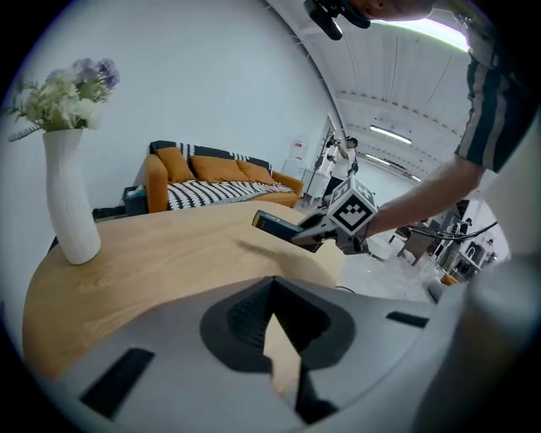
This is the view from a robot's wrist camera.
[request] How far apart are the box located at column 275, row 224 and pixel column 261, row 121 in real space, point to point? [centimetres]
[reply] 169.9 centimetres
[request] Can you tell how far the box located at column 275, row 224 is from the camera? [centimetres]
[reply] 30.2 centimetres
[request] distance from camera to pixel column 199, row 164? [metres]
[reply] 0.958 metres
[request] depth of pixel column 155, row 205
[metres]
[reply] 0.511 metres
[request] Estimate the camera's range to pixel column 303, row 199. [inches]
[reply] 115.2 inches
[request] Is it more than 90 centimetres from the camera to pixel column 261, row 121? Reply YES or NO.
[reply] YES
